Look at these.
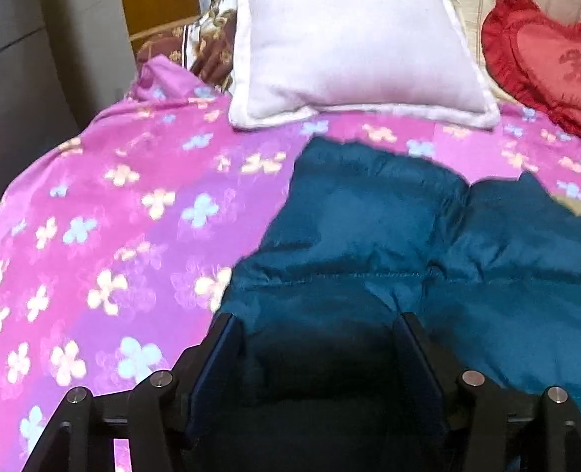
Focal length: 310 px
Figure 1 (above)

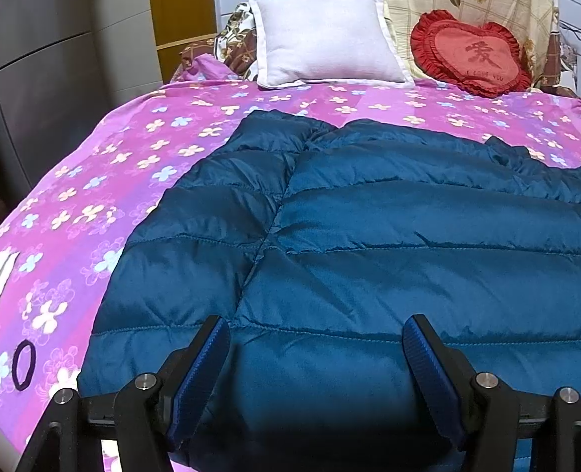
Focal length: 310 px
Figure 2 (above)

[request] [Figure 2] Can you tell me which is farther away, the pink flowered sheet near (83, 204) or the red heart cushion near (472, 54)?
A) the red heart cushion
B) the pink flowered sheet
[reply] A)
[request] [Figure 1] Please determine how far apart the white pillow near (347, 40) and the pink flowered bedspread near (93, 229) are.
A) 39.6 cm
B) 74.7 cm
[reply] A)
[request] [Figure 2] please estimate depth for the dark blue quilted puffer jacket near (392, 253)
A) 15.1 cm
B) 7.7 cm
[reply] A)
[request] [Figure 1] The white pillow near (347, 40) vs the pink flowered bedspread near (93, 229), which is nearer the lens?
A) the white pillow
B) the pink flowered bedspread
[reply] B)
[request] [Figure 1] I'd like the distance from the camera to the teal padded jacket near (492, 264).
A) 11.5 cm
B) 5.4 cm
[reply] A)
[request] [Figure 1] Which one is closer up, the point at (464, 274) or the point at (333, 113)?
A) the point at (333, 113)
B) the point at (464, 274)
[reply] B)
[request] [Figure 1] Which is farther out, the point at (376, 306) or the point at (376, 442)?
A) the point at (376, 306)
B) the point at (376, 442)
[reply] A)
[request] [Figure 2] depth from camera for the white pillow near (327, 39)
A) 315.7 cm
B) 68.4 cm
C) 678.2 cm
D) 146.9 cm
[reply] B)
